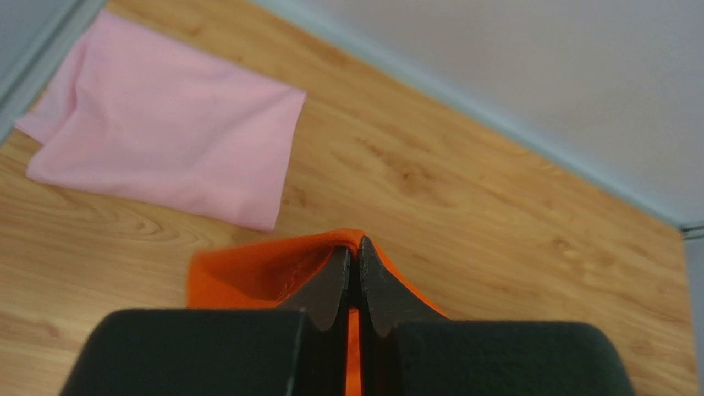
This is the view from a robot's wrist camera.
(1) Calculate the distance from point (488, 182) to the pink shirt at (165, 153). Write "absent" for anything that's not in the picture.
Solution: 0.454 m
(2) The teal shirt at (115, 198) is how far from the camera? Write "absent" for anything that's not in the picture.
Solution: absent
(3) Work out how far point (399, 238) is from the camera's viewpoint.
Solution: 0.476 m
